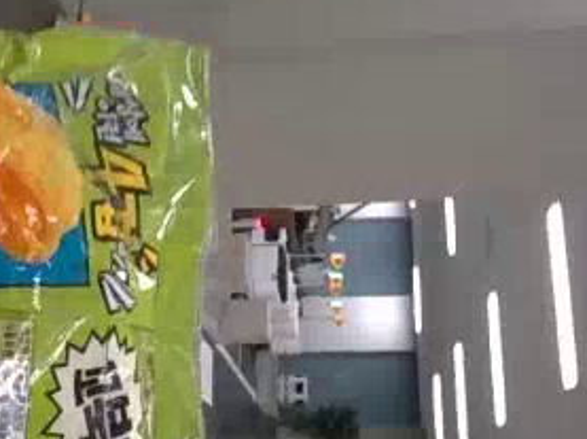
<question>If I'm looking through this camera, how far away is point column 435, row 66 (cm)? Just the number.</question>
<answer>168.1</answer>
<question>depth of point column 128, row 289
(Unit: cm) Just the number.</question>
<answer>25.7</answer>
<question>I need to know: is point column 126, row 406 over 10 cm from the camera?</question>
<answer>Yes</answer>
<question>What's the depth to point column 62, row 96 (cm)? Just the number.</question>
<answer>26.1</answer>
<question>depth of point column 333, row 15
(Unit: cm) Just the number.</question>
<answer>159.5</answer>
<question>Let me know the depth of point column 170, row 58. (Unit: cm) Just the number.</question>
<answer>28.9</answer>
